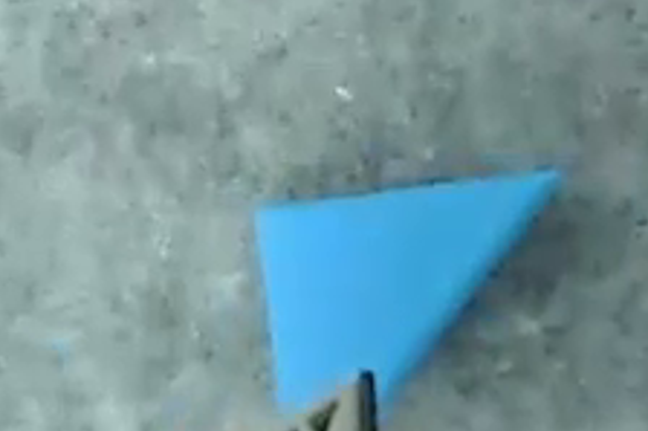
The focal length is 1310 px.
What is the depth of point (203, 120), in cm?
14.8
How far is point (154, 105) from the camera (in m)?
0.147
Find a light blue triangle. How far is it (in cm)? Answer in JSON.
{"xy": [386, 276], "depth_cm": 14.0}
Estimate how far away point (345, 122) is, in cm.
14.9
